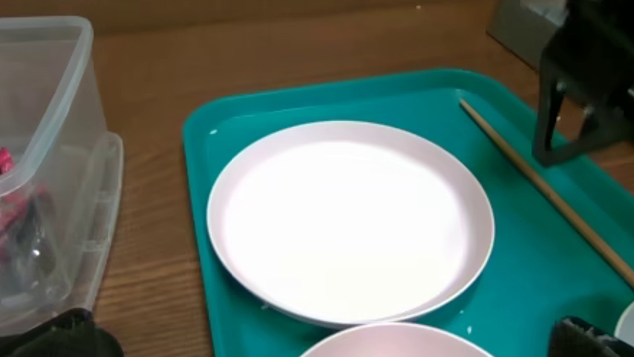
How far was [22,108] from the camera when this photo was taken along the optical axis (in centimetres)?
35.4

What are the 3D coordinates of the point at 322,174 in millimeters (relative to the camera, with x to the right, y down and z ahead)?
(4, -3, 354)

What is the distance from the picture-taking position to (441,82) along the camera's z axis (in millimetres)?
462

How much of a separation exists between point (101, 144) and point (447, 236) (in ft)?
0.824

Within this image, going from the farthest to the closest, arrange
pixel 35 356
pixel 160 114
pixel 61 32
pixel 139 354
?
pixel 160 114 → pixel 61 32 → pixel 139 354 → pixel 35 356

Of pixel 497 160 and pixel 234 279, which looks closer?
pixel 234 279

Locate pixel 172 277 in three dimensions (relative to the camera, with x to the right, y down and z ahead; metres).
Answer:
(-0.088, 0.060, 0.288)

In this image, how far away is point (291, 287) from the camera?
27.7 cm

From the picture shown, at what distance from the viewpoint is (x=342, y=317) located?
0.262 m

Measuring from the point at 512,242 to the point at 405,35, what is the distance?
0.342 metres

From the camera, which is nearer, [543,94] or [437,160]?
[543,94]

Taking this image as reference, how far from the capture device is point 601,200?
0.344 m

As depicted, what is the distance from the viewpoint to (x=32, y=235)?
232 mm

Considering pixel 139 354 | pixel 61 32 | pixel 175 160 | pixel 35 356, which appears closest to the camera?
pixel 35 356

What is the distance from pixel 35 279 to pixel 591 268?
1.079 feet

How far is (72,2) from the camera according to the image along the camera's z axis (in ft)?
1.731

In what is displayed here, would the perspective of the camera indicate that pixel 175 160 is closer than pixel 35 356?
No

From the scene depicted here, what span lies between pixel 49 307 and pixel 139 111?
21.9 centimetres

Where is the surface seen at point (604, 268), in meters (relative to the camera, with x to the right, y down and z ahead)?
(0.186, 0.058, 0.299)

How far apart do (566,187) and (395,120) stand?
0.151 m

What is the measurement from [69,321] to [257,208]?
23.8 cm

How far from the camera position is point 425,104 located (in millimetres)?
443

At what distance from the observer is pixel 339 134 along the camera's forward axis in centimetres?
37.4
